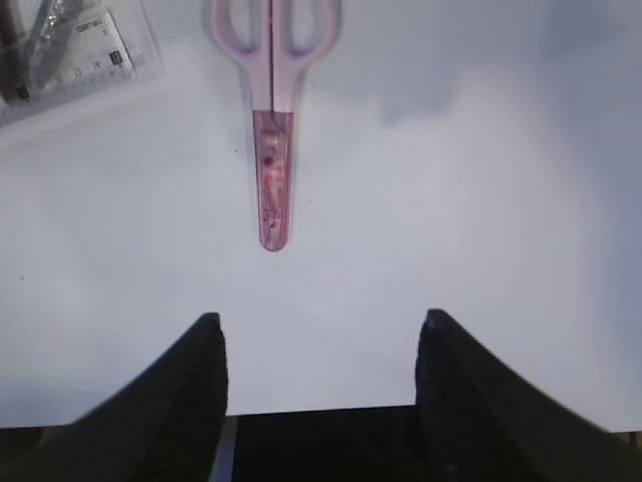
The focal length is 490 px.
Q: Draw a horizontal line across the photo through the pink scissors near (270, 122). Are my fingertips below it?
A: yes
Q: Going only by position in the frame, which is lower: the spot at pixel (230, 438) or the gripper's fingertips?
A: the spot at pixel (230, 438)
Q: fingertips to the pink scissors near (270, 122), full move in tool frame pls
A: left 1.9 cm / up 2.3 cm / forward 12.0 cm
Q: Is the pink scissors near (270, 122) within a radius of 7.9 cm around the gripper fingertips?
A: no
